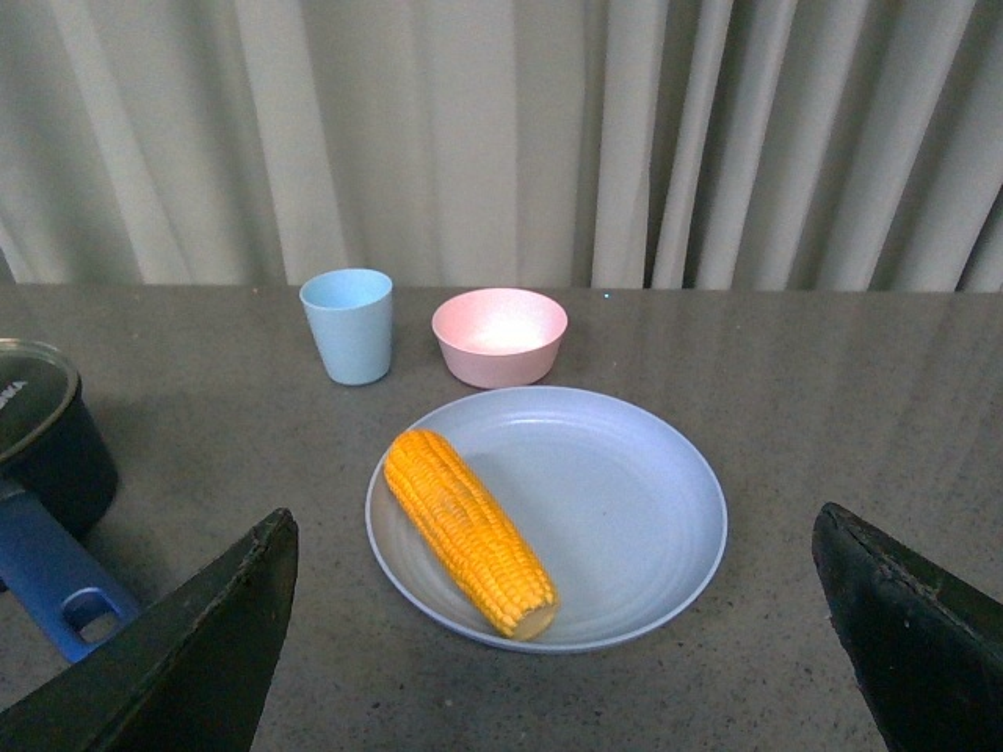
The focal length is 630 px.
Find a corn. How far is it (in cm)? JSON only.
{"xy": [467, 531], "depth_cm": 34.5}
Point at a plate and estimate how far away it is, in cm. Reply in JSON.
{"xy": [611, 494], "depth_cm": 43.0}
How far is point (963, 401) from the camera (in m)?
0.53
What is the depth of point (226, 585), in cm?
7.9
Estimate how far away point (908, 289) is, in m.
0.71
